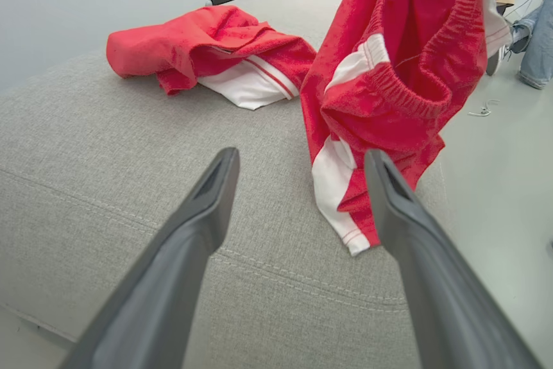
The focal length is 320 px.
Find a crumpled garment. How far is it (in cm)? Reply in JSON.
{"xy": [206, 45], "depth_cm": 28.9}
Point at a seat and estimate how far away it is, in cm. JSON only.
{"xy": [75, 177], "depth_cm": 26.2}
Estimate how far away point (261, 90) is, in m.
0.341
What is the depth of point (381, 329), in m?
0.223
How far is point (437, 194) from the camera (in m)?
0.305
